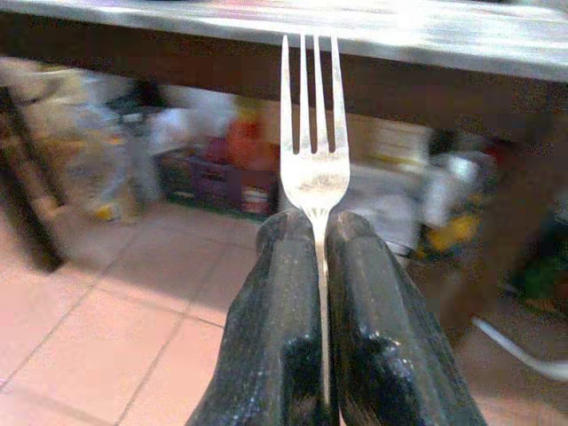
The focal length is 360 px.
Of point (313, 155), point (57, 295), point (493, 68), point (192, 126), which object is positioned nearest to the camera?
point (313, 155)

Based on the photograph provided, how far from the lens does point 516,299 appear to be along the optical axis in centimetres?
95.7

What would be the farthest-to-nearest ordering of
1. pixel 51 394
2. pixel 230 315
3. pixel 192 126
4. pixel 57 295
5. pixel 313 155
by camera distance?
pixel 192 126 > pixel 57 295 > pixel 51 394 > pixel 313 155 > pixel 230 315

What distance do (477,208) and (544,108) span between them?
476mm

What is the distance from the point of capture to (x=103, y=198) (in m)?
1.100

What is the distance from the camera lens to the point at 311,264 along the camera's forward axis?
0.071m

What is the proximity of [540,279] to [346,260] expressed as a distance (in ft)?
3.320

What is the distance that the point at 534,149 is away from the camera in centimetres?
42.8

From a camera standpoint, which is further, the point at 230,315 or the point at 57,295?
the point at 57,295

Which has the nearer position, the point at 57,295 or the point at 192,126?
the point at 57,295

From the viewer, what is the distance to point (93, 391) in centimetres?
77.4

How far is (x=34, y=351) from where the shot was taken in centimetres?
83.4

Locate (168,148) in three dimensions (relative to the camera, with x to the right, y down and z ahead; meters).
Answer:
(-0.367, -0.188, 1.134)

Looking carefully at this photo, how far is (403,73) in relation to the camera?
0.408m

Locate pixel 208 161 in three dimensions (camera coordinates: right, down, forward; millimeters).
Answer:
(-238, -144, 1124)

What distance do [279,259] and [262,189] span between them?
1063 millimetres

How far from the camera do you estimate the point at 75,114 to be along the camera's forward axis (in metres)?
1.014

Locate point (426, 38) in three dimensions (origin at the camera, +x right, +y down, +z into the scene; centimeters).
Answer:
(15.7, -18.6, 39.3)

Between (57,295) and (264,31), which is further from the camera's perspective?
(57,295)

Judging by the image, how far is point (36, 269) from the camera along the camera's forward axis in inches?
39.55

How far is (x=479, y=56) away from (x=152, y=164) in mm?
1015

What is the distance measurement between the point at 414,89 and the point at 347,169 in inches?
13.94

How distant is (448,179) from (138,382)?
0.865 metres
